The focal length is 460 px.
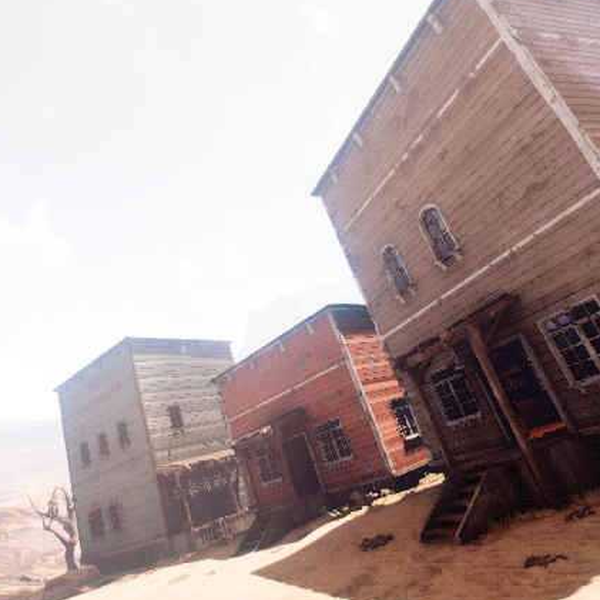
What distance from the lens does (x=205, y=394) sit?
27.1m

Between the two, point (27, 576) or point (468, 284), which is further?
point (27, 576)

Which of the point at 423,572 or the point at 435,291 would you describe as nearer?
the point at 423,572

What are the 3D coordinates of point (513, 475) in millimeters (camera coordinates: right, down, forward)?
(4146, 3454, 9377)

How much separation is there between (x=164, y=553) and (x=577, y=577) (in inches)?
810

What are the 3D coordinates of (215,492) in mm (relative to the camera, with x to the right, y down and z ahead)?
(-4642, 10460, 24382)

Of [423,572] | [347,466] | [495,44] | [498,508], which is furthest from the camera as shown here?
[347,466]

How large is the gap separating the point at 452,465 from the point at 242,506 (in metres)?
17.8

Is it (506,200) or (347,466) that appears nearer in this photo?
(506,200)

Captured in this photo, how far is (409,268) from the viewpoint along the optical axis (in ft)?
45.3

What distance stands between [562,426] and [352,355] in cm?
676

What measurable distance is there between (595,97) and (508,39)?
219cm

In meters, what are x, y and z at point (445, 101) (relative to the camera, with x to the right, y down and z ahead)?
(3.59, -4.96, 11.85)

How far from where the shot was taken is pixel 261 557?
13.2 m

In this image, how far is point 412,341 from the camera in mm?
14172

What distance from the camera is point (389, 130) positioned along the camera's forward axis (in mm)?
13709

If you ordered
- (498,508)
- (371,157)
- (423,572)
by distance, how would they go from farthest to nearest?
(371,157)
(498,508)
(423,572)

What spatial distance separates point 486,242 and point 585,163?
2663mm

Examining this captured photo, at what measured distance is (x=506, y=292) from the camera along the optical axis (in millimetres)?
11114

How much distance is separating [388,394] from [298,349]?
3799 mm

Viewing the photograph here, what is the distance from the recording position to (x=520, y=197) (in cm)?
1049

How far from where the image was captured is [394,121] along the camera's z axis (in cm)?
1349

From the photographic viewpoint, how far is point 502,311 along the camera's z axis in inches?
415
